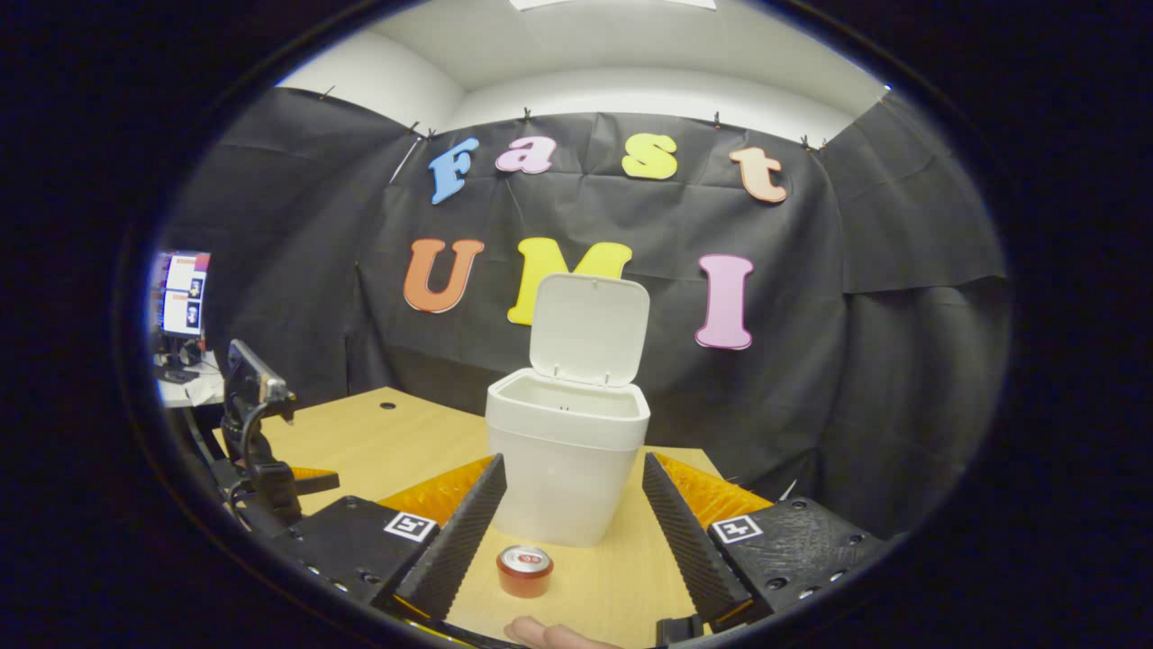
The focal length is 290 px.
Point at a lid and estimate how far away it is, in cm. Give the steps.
Position in the image: (590, 316)
Edges: (532, 321), (644, 336)
Apparent size = √((644 - 532)² + (336 - 321)²) = 113 px
Real size ≈ 19.6 cm
Distance = focal length · real size / apparent size = 290 · 19.6 / 113 = 50.3 cm
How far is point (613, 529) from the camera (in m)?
0.415
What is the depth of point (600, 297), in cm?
47.8
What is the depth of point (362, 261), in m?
0.902
